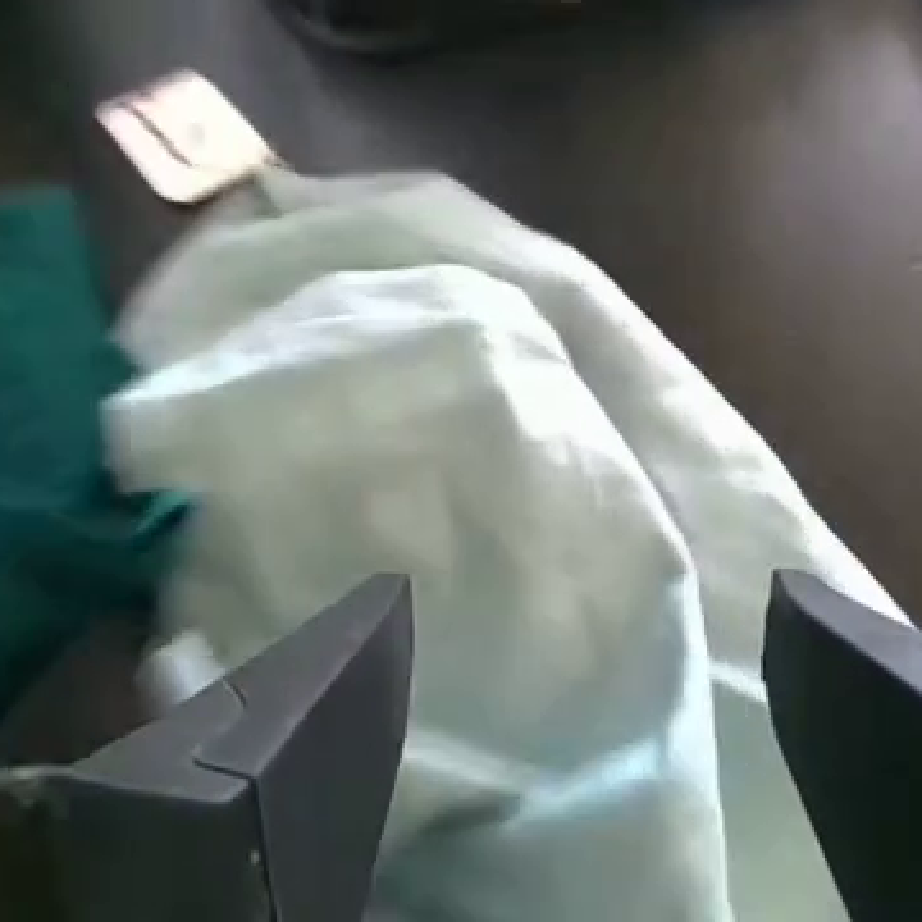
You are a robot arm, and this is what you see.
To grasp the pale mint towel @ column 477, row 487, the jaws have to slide left.
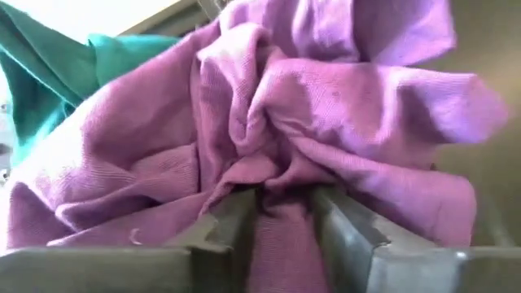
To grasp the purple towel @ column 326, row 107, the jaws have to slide right.
